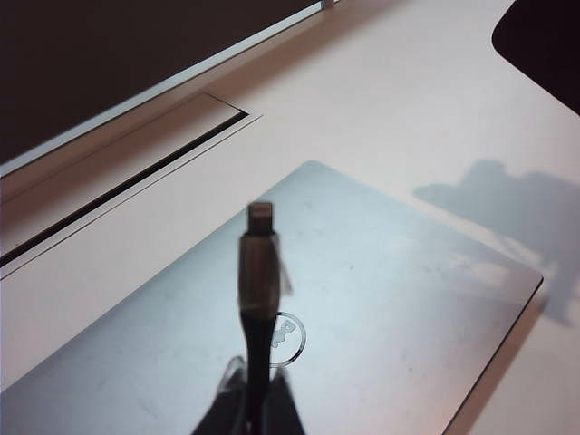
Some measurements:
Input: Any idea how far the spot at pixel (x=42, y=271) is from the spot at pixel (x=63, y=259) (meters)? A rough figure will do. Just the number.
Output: 0.02
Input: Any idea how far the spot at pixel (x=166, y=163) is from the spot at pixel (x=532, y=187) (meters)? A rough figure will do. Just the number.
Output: 0.38
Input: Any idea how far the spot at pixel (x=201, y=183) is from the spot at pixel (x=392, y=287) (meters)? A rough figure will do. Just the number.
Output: 0.24
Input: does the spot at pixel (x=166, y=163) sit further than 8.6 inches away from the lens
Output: Yes
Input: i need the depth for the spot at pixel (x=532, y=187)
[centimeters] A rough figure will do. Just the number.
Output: 39
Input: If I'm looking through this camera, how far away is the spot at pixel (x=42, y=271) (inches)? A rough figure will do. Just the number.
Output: 15
